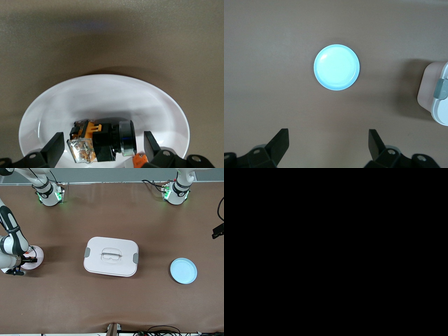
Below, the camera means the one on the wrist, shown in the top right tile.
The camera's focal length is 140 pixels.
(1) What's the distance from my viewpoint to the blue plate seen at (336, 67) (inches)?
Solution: 22.2 inches
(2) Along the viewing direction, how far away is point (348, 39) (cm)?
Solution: 54.9 centimetres
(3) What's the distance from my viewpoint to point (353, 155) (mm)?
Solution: 643 millimetres
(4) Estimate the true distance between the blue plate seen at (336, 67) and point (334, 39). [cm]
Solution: 11.0 centimetres
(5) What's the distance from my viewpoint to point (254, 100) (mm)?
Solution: 596 millimetres
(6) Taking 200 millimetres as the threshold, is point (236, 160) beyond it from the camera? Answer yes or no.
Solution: No
